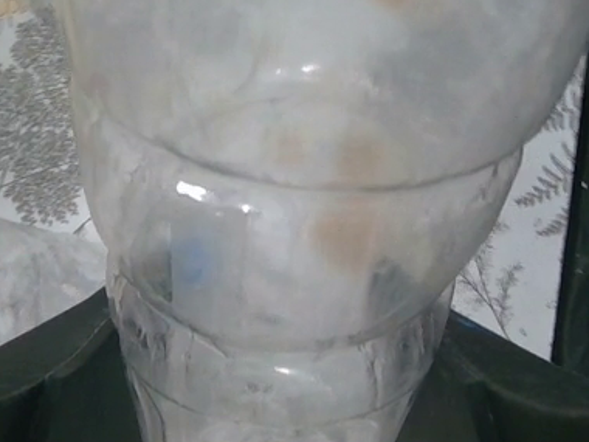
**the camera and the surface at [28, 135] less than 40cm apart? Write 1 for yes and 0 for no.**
1

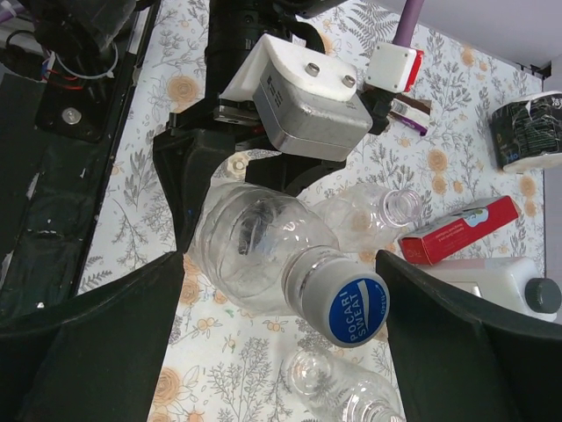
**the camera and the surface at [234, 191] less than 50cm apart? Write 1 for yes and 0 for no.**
1

